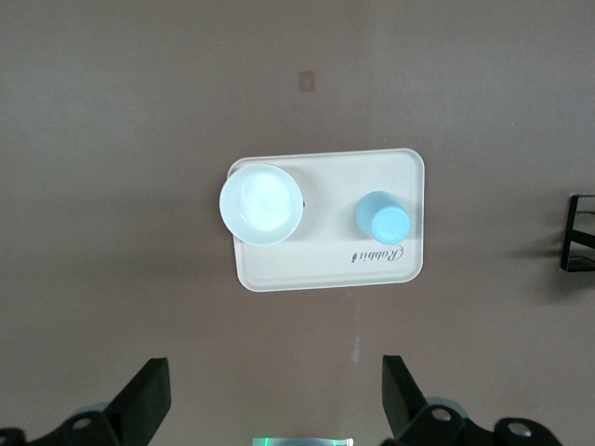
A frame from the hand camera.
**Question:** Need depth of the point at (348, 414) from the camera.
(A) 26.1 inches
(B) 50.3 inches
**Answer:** A

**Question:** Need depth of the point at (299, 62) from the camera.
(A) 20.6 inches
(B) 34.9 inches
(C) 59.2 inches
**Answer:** A

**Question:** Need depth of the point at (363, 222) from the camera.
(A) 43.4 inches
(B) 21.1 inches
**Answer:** B

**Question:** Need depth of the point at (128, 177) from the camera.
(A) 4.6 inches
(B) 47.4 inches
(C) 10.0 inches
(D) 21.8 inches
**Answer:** D

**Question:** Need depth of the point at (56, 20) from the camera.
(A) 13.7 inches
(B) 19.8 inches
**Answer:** B

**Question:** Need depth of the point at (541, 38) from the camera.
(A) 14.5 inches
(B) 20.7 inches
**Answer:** B

